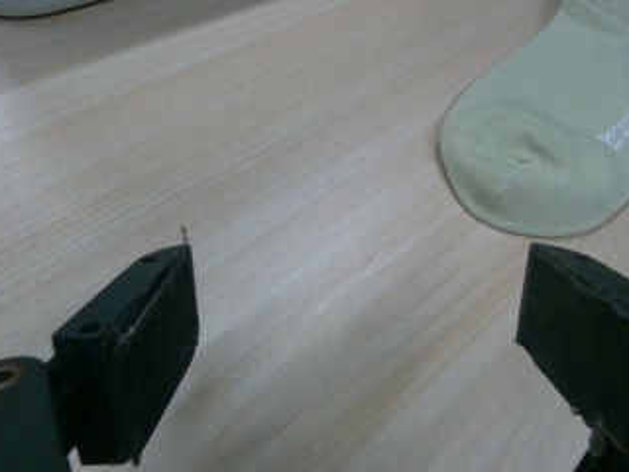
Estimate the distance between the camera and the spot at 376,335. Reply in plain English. Estimated at 12.7 centimeters.
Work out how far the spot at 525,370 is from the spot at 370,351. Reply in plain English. Estimated: 4.8 centimeters.
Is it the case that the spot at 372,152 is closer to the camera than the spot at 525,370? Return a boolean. false
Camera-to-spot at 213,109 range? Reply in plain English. About 16.5 centimeters.
